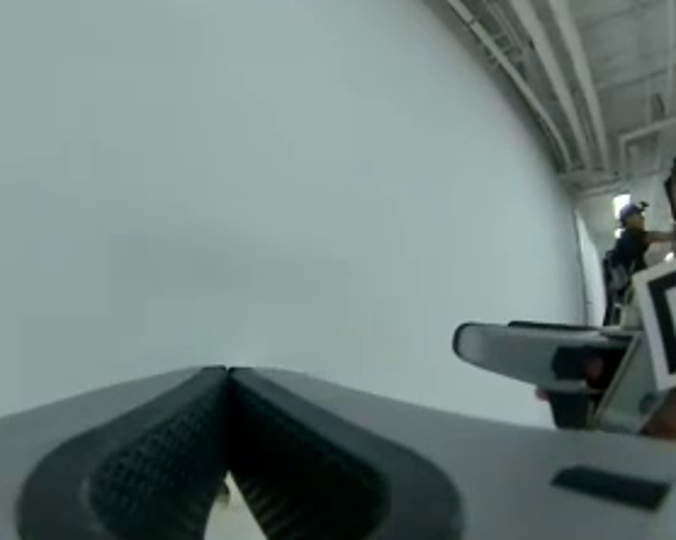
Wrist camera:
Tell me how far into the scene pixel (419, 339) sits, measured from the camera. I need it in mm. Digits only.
861
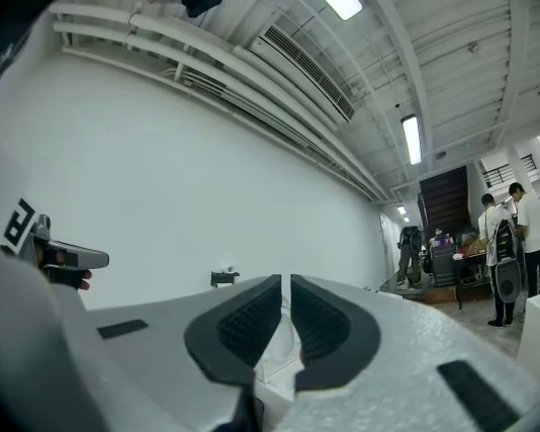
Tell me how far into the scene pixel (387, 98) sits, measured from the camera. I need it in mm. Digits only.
1230
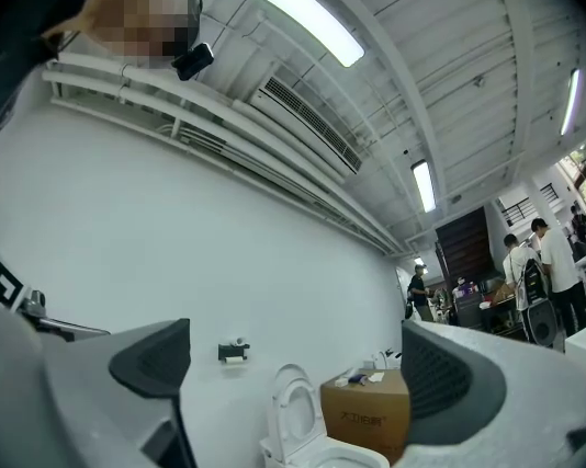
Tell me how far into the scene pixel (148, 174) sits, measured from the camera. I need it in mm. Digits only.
954
